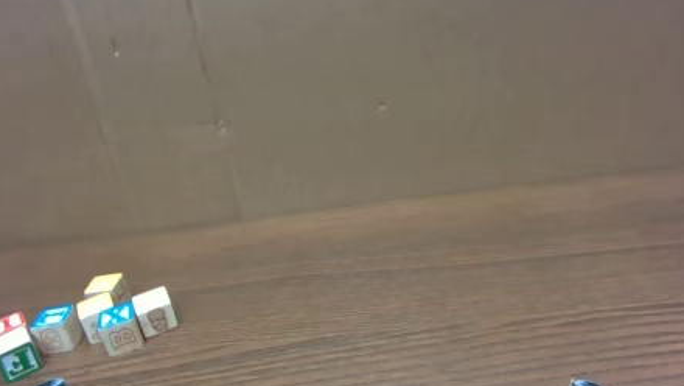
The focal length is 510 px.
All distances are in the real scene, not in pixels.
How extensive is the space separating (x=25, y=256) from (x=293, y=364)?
0.46m

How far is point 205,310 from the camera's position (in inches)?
18.32

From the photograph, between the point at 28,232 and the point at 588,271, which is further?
the point at 28,232

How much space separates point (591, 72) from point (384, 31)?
230 millimetres

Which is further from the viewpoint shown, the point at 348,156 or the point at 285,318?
the point at 348,156

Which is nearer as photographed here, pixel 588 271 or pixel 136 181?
pixel 588 271

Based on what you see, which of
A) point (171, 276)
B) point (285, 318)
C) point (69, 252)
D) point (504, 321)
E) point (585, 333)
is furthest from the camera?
point (69, 252)

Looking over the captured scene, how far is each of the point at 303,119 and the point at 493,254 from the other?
0.26 meters

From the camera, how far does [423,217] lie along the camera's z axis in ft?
1.92

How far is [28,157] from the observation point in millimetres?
624

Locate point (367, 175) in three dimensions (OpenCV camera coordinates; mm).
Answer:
(30, -21, 621)

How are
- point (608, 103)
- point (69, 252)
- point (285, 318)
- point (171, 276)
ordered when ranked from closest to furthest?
point (285, 318)
point (171, 276)
point (608, 103)
point (69, 252)

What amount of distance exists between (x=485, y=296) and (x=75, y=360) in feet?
1.18

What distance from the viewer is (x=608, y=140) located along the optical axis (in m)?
0.60

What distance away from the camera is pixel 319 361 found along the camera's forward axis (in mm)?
381

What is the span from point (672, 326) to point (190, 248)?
1.571ft

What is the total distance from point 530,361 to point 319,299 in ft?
0.61

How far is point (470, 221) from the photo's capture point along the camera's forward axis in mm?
556

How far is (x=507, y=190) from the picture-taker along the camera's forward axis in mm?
619

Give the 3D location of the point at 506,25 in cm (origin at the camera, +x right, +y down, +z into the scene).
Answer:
(17.3, -17.6, 55.3)

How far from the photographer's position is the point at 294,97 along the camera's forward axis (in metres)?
0.59

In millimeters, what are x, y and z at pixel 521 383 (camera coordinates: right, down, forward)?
(120, 127, 334)

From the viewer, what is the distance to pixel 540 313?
39.9 centimetres
